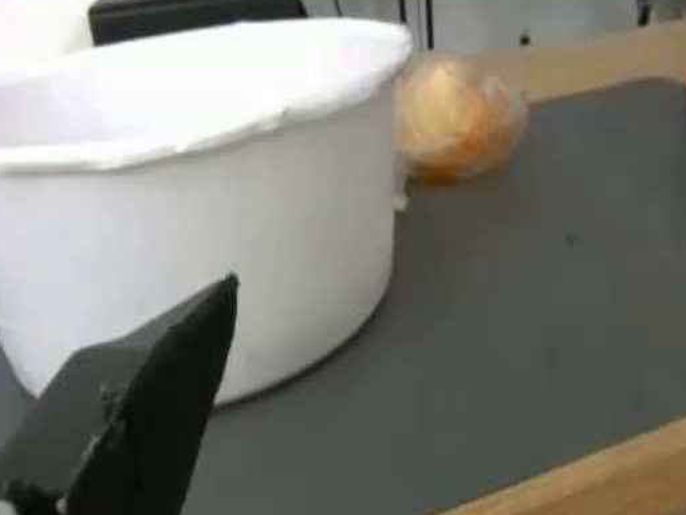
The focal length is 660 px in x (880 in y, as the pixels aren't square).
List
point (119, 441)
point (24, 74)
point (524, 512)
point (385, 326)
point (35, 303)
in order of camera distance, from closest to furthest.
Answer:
point (119, 441), point (524, 512), point (35, 303), point (385, 326), point (24, 74)

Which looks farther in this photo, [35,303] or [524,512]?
[35,303]

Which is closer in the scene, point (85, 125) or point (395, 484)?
point (395, 484)

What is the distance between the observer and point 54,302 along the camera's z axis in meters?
0.265

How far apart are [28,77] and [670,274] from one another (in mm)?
361

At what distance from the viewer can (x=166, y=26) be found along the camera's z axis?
0.687m

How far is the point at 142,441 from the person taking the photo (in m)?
0.099

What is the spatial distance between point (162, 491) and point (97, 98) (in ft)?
1.144

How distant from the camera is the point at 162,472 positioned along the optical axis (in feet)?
0.343

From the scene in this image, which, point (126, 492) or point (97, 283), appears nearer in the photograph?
point (126, 492)

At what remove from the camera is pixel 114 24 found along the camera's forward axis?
2.209 feet

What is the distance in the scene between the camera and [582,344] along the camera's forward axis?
0.924 ft

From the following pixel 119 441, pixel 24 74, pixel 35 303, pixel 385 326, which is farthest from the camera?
pixel 24 74

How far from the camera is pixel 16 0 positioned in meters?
0.774

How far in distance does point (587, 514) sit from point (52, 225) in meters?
0.209

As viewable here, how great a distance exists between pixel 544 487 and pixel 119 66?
326 millimetres

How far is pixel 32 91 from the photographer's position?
395 mm

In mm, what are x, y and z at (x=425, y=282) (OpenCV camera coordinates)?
(46, 10, 351)

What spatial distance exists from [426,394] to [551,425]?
5.4 centimetres

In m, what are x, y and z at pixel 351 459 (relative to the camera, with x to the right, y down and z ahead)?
(0.004, 0.058, 0.246)

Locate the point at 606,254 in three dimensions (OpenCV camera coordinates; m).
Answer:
(0.146, -0.002, 0.345)

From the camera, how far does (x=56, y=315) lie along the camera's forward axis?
268mm

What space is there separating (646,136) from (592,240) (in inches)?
7.15
